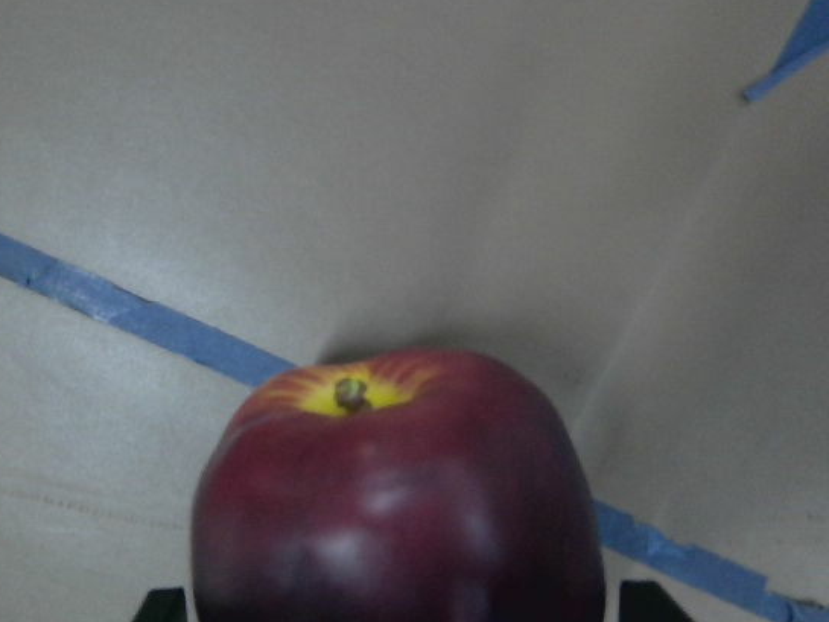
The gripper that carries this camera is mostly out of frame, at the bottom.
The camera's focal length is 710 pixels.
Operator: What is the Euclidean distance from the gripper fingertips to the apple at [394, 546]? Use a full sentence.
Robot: The apple at [394, 546] is located 1.9 in from the end effector's fingertips.
